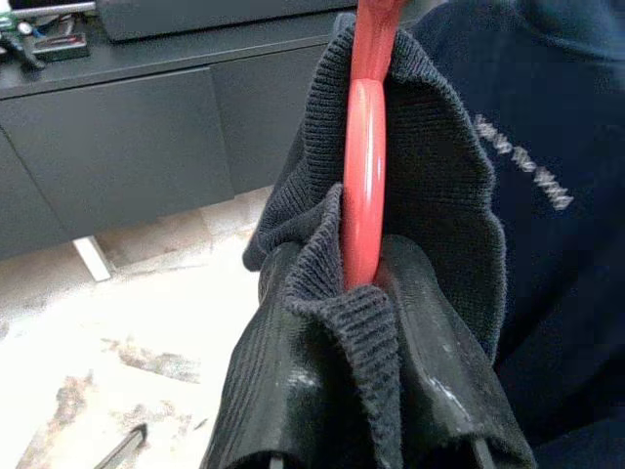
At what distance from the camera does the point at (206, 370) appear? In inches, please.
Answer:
Approximately 33.8 in.
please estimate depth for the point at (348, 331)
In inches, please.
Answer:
That's 2.2 in.
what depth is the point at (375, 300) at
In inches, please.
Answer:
About 2.4 in.
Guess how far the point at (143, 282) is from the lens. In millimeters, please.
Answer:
It's roughly 1042 mm from the lens.
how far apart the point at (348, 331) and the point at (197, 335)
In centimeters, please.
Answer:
Close to 93.6 cm.
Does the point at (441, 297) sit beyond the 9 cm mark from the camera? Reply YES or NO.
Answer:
NO
